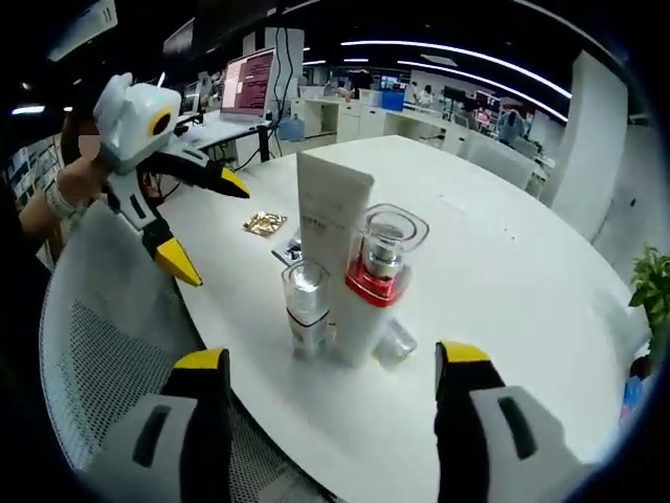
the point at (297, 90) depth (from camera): 300 cm
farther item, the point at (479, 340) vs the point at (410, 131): the point at (410, 131)
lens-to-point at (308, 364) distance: 21 cm
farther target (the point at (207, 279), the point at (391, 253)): the point at (207, 279)
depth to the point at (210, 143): 44 cm
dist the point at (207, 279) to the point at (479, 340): 39 cm
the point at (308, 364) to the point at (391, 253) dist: 16 cm
